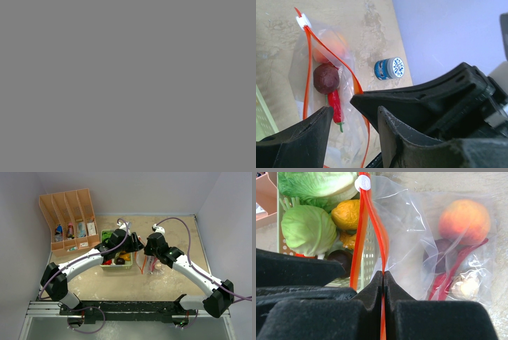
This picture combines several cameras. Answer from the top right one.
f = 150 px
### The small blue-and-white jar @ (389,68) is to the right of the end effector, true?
Yep

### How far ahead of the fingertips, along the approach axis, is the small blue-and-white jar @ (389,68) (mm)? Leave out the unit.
246

